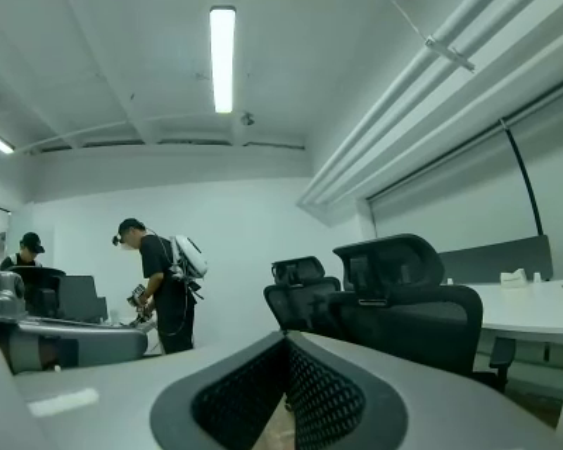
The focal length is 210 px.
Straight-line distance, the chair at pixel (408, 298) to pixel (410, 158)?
It comes to 1.61 m.

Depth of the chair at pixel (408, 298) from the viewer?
That's 0.47 m.

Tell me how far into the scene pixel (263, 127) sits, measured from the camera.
I'd estimate 3.12 m.

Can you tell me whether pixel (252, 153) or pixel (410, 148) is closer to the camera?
The nearer one is pixel (410, 148).

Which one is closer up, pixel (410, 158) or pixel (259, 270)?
Closer: pixel (410, 158)

